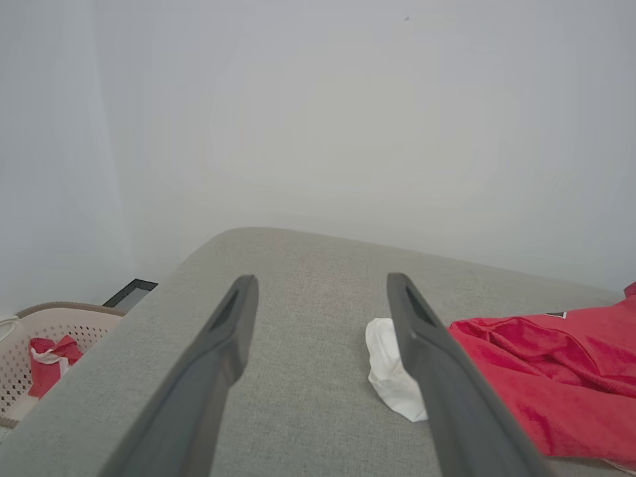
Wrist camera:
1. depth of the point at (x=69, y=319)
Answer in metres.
0.653 metres
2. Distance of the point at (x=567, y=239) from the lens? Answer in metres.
0.610 metres
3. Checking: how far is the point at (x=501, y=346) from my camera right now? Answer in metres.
0.306 metres
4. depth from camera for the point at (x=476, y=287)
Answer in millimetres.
379 millimetres
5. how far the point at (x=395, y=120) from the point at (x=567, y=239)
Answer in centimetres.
41.2 centimetres
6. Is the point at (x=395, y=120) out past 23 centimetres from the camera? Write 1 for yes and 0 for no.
1
